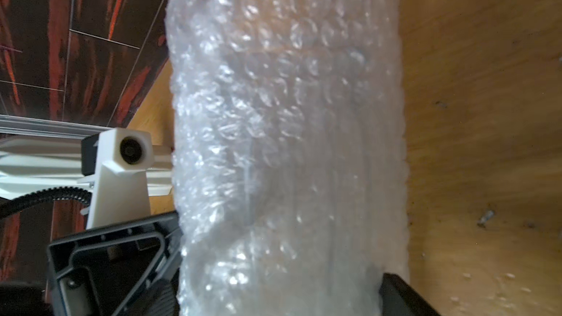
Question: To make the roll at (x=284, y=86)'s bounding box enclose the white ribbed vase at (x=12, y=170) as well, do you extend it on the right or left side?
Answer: Left

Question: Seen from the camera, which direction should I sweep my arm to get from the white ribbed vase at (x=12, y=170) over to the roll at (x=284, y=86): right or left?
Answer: Right

